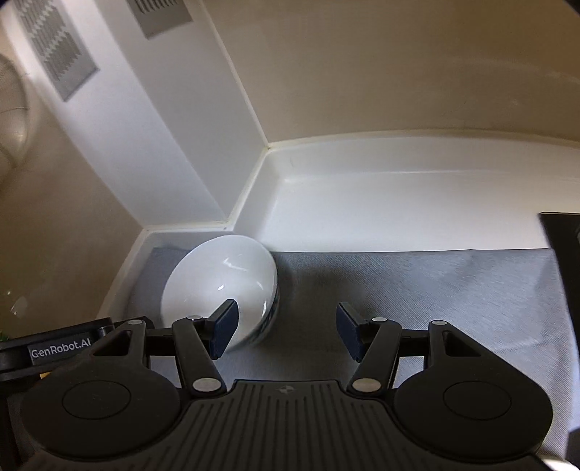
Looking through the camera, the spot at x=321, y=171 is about 34 cm away.
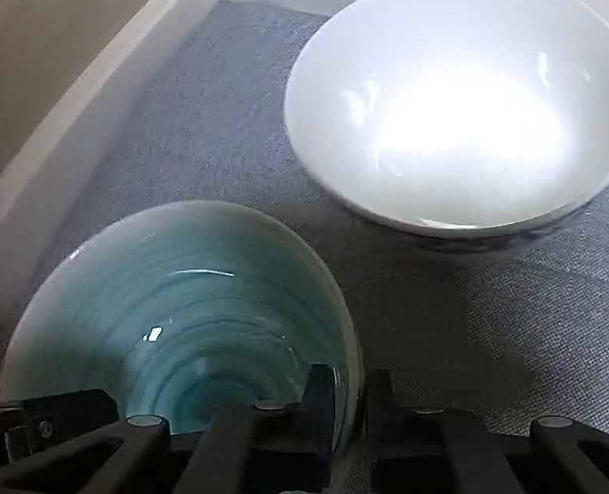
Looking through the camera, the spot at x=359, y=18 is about 20 cm away.
